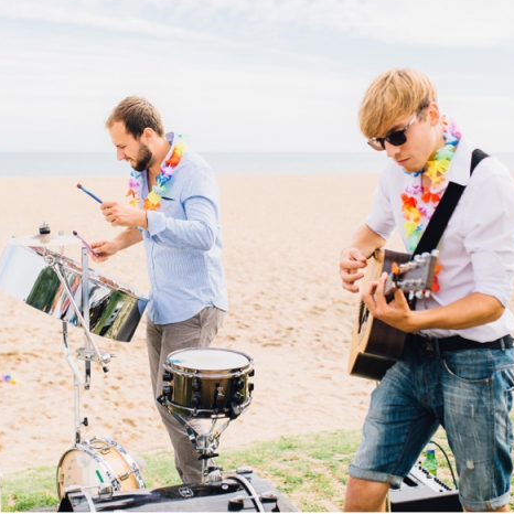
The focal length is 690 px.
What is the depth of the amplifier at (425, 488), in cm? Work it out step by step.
Edge pixels: (389, 495), (458, 495)
Actual span ≈ 29.5 cm
Span in pixels = 458 − 389 = 69 px
Distance from the camera = focal length × actual span ÷ span in pixels = 690 × 29.5 ÷ 69 = 295.0 cm
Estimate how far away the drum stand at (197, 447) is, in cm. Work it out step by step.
Edge pixels: (156, 402), (219, 471)
Actual span ≈ 35.2 cm
Span in pixels = √((219 − 156)² + (471 − 402)²) = 93 px
Distance from the camera = focal length × actual span ÷ span in pixels = 690 × 35.2 ÷ 93 = 261.2 cm
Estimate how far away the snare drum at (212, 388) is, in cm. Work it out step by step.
Edge pixels: (162, 383), (253, 383)
Actual span ≈ 32.8 cm
Span in pixels = 253 − 162 = 91 px
Distance from the camera = focal length × actual span ÷ span in pixels = 690 × 32.8 ÷ 91 = 248.7 cm
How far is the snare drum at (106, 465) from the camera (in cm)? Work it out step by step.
Edge pixels: (56, 478), (139, 467)
Actual span ≈ 37.1 cm
Span in pixels = √((139 − 56)² + (478 − 467)²) = 84 px
Distance from the camera = focal length × actual span ÷ span in pixels = 690 × 37.1 ÷ 84 = 304.8 cm
